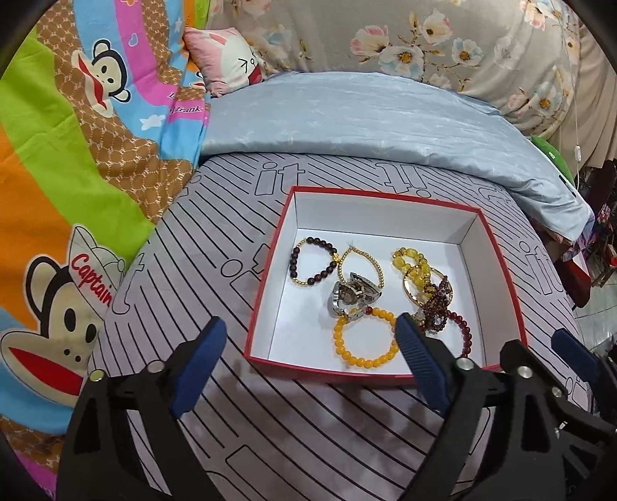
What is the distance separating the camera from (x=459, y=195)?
348 millimetres

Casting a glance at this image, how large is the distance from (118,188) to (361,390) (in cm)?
44.4

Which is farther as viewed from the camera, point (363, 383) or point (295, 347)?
point (295, 347)

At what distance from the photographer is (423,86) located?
81.9cm

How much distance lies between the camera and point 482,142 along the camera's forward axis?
0.480 meters

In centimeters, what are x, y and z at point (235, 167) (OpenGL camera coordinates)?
(-13.8, 15.6, -41.1)

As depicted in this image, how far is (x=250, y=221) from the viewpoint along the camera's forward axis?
31.0 centimetres

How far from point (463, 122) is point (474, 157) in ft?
1.134

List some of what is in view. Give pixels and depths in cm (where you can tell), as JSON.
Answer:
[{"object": "orange bead bracelet", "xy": [363, 343]}, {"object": "gold bead bracelet", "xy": [362, 262]}, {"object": "watch", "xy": [352, 295], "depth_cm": 21.5}, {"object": "red box", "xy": [266, 277], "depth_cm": 18.2}, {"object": "dark bead bracelet", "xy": [313, 260]}]

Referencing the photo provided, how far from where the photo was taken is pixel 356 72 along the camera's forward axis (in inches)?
34.38

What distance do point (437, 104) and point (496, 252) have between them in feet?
2.732

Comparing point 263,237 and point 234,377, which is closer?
point 234,377

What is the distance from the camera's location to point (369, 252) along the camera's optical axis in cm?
27.0

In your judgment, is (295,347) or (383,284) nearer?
(295,347)

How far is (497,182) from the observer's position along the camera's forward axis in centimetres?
39.3

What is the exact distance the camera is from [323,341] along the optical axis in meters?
0.206

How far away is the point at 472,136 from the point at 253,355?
734mm

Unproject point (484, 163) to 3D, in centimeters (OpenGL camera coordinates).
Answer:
(38.1, 18.8, -38.5)
